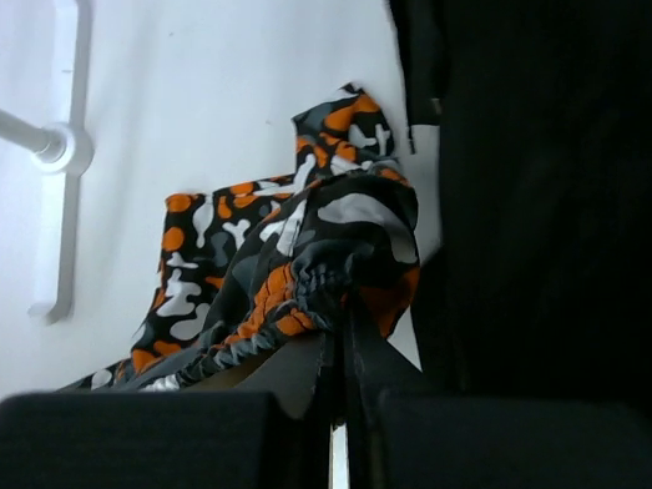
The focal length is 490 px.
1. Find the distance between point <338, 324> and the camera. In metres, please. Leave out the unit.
0.117
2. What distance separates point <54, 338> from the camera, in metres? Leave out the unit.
0.520
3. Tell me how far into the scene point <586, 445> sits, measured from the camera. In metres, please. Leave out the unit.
0.031
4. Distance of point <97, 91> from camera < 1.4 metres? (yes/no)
yes
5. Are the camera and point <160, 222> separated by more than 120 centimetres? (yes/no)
no
